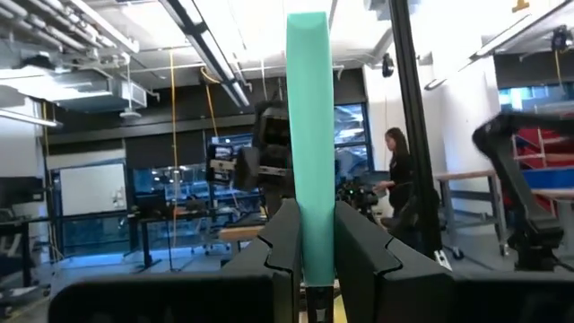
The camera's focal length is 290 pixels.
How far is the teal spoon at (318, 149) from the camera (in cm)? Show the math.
Real size ≈ 1.3 cm
Opposite edges: (292, 150), (333, 149)
Size in pixels = √((333 - 292)² + (150 - 149)²) = 41 px
Depth = focal length · real size / size in pixels = 290 · 1.3 / 41 = 9.2 cm
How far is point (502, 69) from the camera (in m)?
4.55
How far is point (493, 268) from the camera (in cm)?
289.7
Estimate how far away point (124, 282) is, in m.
0.04
